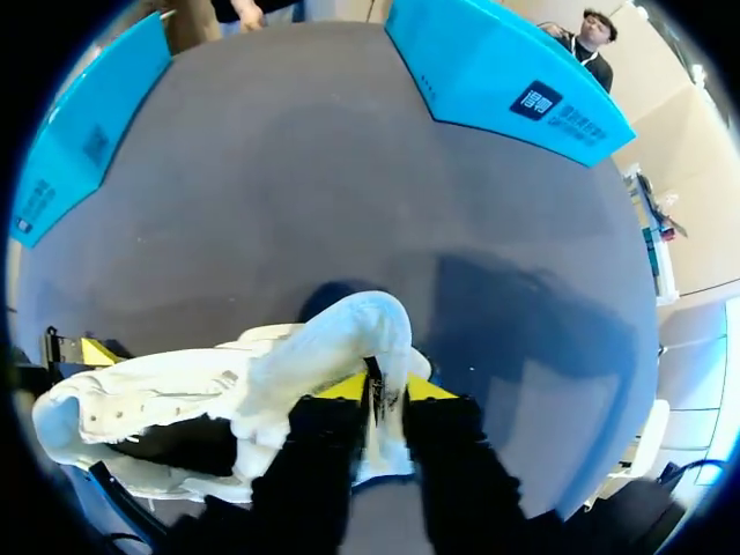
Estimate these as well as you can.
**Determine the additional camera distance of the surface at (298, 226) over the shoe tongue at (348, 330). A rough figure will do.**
48 mm

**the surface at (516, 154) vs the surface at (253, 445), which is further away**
the surface at (516, 154)

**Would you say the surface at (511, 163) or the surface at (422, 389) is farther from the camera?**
the surface at (511, 163)

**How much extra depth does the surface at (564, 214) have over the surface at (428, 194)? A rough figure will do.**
51 mm

